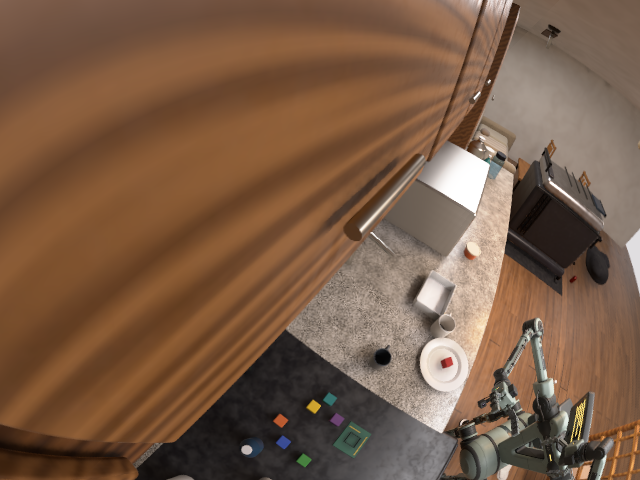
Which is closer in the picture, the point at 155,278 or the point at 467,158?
the point at 155,278

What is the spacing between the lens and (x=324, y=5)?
0.270ft

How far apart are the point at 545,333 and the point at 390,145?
3.155 m

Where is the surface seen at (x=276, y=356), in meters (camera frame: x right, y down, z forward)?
(-0.175, 0.469, 1.008)

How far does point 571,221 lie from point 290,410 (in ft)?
10.616

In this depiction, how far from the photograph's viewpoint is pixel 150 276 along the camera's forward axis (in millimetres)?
92

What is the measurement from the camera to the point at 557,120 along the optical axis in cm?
340.8

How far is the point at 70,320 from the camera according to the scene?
0.207ft

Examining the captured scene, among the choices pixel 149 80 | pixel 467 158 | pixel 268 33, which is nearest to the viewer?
pixel 149 80

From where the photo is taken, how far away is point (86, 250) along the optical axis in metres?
0.061

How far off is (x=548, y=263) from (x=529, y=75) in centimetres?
366.1

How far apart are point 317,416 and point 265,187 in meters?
1.013

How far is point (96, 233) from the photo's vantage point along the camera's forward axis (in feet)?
0.205

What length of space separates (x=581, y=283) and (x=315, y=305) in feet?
13.391

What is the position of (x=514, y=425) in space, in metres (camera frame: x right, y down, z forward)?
(0.573, 0.546, 0.512)

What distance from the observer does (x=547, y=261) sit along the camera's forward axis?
8.128 feet

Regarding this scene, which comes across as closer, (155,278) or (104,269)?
(104,269)

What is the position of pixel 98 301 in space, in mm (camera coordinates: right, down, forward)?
(-80, 22, 73)

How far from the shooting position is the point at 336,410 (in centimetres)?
89.1

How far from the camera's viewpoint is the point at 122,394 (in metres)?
0.104

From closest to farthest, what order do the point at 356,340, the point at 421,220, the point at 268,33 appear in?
the point at 268,33 → the point at 356,340 → the point at 421,220

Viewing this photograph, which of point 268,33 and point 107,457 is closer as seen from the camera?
point 268,33

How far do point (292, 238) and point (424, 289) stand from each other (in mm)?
1254
